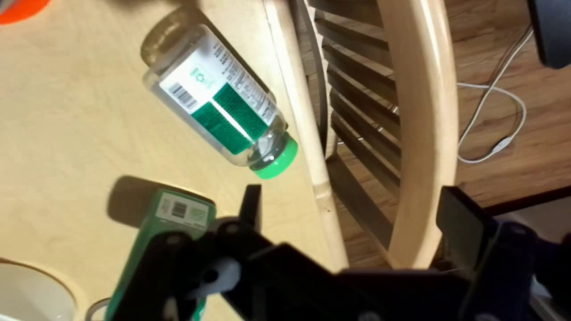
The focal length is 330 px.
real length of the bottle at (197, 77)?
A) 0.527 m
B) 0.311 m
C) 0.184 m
C) 0.184 m
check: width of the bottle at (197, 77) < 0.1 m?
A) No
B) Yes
B) Yes
